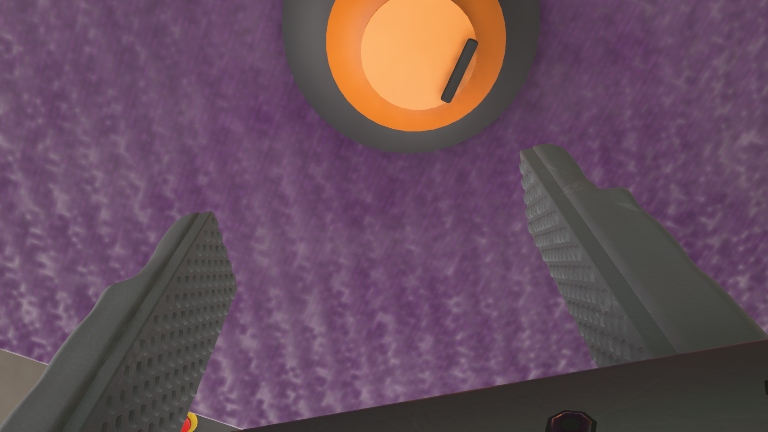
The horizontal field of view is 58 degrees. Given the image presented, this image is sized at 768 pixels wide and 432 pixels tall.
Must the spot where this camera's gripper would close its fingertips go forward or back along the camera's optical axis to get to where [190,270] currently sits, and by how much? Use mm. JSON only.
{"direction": "back", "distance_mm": 27}

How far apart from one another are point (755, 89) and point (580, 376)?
211 mm

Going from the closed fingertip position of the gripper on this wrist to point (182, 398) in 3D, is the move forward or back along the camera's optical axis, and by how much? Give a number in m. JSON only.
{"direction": "back", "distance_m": 0.045}

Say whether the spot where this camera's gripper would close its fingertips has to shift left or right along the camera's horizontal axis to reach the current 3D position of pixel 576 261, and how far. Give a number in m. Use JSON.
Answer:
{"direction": "right", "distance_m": 0.039}

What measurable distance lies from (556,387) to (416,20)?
5.17 inches

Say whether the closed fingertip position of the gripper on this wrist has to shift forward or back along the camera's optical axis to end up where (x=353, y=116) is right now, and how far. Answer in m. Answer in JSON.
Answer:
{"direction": "forward", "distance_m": 0.050}

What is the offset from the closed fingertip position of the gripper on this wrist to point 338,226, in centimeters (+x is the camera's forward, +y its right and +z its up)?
(7.5, -1.4, -0.2)

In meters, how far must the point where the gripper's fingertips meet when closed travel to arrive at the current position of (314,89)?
0.069

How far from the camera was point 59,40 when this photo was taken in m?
0.235

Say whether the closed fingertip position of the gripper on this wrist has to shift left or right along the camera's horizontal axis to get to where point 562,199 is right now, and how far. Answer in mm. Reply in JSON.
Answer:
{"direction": "right", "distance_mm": 40}

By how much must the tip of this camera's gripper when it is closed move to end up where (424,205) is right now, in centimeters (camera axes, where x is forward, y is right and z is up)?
(7.3, 1.8, 0.5)

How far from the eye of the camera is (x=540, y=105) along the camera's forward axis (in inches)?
9.63

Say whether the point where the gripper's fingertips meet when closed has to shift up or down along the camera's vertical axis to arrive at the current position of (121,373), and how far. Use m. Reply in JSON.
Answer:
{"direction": "down", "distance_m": 0.025}

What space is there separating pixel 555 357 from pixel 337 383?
0.090 metres

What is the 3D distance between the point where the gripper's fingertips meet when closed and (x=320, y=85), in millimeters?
68

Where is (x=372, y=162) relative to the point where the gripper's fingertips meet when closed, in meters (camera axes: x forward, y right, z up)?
(0.066, -0.001, 0.021)

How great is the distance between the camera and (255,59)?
238 mm

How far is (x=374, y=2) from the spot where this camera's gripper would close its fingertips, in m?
0.059

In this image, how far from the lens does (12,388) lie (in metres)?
1.192

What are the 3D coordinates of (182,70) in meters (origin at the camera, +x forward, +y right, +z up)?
(0.239, -0.069, 0.050)
